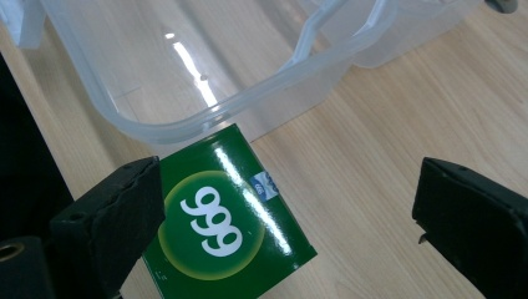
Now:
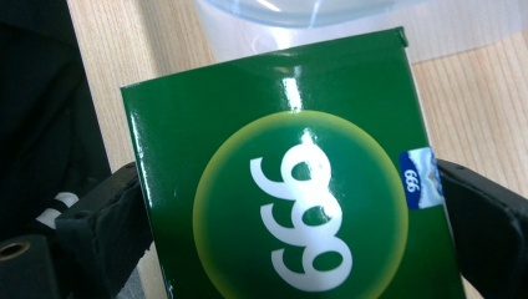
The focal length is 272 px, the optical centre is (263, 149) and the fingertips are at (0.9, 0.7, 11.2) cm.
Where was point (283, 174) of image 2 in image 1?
[197, 204]
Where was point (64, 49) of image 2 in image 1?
[45, 179]
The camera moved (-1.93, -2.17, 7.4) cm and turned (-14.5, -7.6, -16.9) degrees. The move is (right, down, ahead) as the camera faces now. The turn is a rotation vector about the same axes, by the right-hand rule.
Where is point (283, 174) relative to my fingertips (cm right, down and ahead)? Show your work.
Match in image 1: (197, 204)
Lens distortion: small
Without the rotation = (197, 204) rotated by (14.5, 7.6, 16.9) degrees = (232, 119)
Disparity in y = 119 - 174 = -55 px
Pixels from centre = 119 - 149 = -30 px
Depth = (focal length * move down - pixels from centre * move ahead) / disparity = (272 * (-2.17) - (-30) * 7.4) / (-55) = (-590.24 - (-222)) / (-55) = -368.24 / (-55) = 6.7 cm
Right of the camera = (x - centre x) * depth / focal length = (283 - 263) * 6.7 / 272 = 0.5 cm
Down from the camera = (y - centre y) * depth / focal length = (174 - 149) * 6.7 / 272 = 0.6 cm
Offset = (right, down, depth) - fingertips = (0.5, 0.6, 6.7) - (0.9, 0.7, 11.2) = (-0.4, -0.1, -4.5) cm
Between the fingers? maybe
